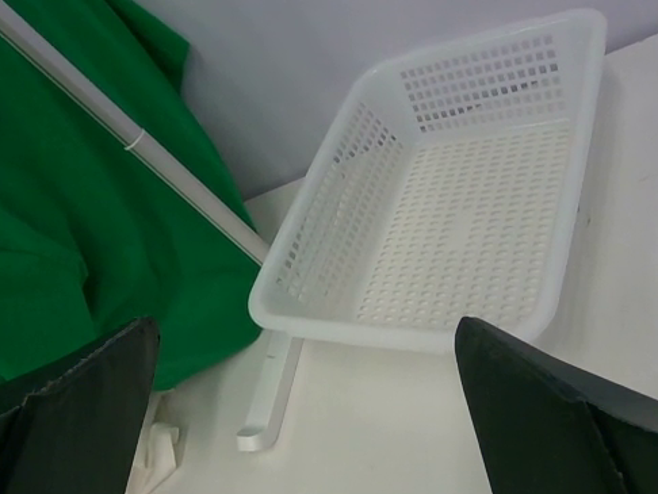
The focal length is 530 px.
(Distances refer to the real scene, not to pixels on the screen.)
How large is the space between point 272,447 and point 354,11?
0.457 m

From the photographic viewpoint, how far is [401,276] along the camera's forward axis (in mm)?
536

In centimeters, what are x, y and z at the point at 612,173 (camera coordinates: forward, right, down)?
(48.5, 25.6, -6.6)

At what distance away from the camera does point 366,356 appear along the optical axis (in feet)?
1.654

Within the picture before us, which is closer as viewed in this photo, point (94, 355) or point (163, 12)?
point (94, 355)

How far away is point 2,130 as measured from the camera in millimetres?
407

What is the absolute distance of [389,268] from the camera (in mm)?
550

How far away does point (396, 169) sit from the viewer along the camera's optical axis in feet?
2.057

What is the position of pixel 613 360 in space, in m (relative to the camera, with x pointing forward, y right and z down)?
(0.388, 0.207, 0.083)

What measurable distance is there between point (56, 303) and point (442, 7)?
0.474 meters

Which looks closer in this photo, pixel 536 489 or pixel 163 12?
pixel 536 489

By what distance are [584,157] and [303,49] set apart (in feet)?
1.149

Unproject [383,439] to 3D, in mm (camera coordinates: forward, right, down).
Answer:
(442, 46, 161)

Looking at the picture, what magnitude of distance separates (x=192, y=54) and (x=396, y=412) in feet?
1.512

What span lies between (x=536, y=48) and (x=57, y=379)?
540 millimetres

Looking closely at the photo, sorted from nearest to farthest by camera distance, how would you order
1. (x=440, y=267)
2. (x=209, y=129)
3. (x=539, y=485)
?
1. (x=539, y=485)
2. (x=440, y=267)
3. (x=209, y=129)

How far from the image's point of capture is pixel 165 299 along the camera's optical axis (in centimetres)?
51.9

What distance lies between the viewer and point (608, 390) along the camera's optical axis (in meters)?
0.092

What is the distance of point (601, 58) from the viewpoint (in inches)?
17.29

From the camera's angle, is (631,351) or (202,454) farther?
(202,454)

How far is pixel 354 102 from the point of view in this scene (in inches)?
23.50

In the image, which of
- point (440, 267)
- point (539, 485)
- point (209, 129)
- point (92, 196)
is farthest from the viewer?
point (209, 129)

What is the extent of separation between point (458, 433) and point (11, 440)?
386 mm
